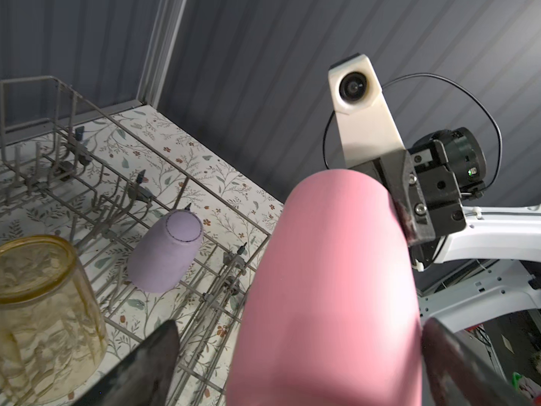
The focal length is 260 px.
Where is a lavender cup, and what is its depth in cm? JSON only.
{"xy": [171, 250], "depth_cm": 31.7}
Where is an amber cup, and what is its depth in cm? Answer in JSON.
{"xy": [34, 315], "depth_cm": 19.0}
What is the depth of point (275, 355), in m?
0.077
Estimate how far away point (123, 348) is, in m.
0.334
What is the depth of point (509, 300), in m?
0.372
